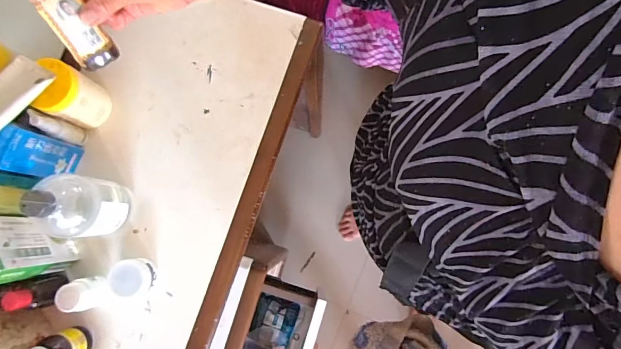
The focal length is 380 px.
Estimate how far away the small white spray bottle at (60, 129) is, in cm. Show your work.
Edges: (28, 118), (87, 138)
Physical size ≈ 8.8 cm
Size in pixels = sqrt((87 - 28)^2 + (138 - 118)^2) = 62 px
Depth = focal length * physical size / size in pixels = 380 * 8.8 / 62 = 53.9 cm
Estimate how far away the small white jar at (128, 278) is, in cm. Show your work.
Edges: (106, 277), (156, 277)
Physical size ≈ 7.1 cm
Size in pixels = 156 - 106 = 50 px
Depth = focal length * physical size / size in pixels = 380 * 7.1 / 50 = 54.0 cm
